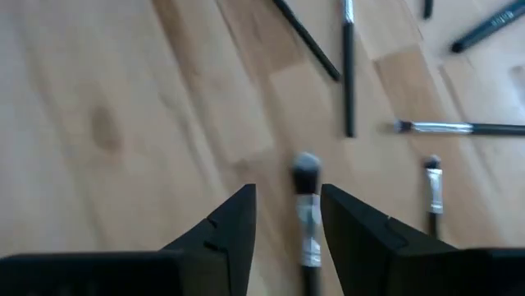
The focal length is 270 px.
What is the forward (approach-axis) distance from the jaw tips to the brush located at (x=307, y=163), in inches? 2.8 in.
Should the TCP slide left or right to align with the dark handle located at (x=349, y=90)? Right.
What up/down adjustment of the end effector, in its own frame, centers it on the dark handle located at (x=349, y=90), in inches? Up: 1.1 in.
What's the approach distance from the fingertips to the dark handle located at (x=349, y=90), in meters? 0.094 m.
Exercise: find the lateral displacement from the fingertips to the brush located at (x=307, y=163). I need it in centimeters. Right: 1.7 cm.
